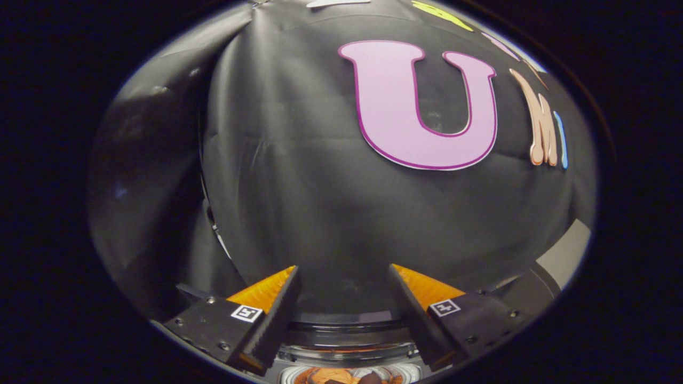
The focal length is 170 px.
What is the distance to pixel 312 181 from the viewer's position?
0.311 meters

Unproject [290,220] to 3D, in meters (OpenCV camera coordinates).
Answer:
(-0.107, 0.047, 0.321)

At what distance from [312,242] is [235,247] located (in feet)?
0.540

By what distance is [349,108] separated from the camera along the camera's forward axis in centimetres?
27.7

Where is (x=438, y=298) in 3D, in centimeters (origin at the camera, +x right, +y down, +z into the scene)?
(5.7, 7.0, 7.9)

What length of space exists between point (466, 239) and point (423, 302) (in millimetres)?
330

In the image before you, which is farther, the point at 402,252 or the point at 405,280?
the point at 402,252

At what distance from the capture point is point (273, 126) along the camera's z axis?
0.928ft

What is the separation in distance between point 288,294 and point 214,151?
0.311 m

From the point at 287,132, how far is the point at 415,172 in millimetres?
252

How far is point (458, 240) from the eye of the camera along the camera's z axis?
0.318 m

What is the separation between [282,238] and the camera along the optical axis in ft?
1.053

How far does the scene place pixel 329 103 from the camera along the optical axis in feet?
0.904

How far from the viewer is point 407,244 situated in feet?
1.055

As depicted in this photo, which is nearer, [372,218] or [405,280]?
[405,280]

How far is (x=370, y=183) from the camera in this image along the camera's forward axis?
31.2 cm

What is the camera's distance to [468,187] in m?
0.311

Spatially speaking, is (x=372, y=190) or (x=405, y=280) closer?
(x=405, y=280)

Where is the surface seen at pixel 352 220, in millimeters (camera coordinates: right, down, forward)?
(12, 45, 323)

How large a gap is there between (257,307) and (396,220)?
29.2cm

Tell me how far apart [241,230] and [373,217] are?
262 mm
